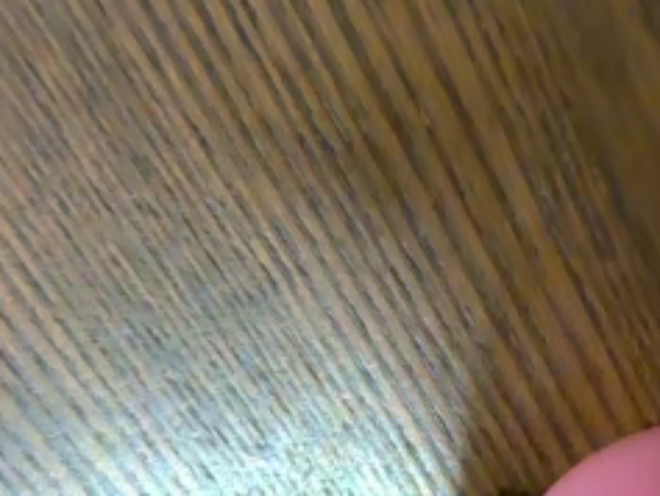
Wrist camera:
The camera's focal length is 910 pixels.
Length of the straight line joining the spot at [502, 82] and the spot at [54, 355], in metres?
0.050 metres
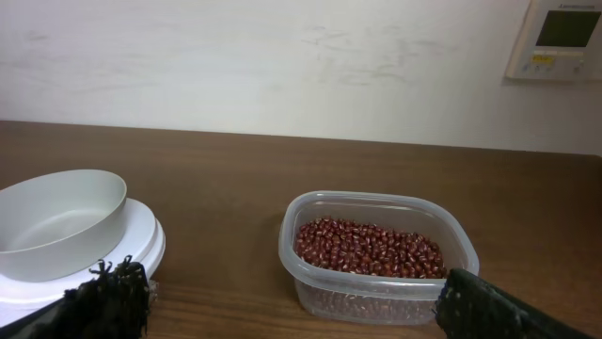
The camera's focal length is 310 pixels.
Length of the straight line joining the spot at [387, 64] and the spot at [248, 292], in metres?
0.450 metres
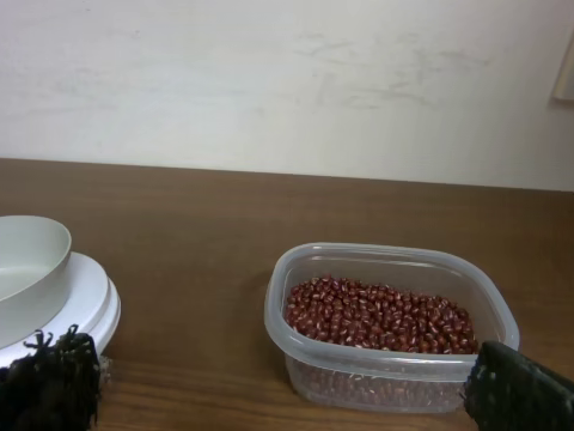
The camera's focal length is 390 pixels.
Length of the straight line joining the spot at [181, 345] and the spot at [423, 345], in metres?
0.188 metres
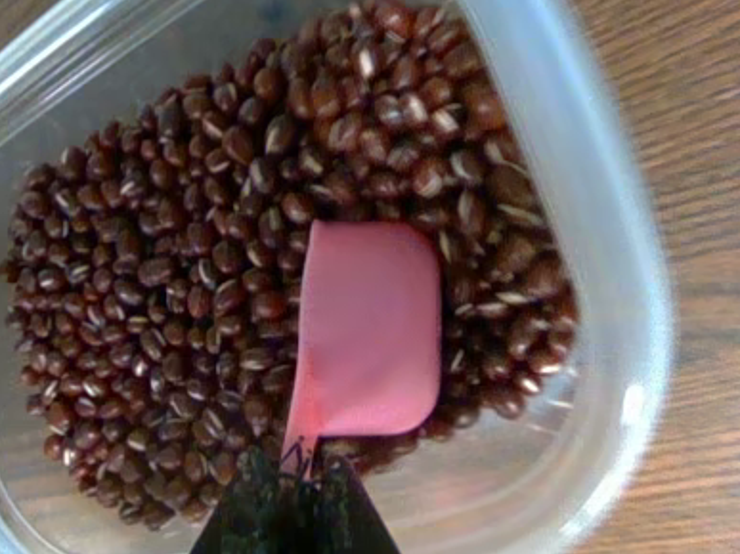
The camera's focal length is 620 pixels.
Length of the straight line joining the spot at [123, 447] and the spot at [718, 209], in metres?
0.146 metres
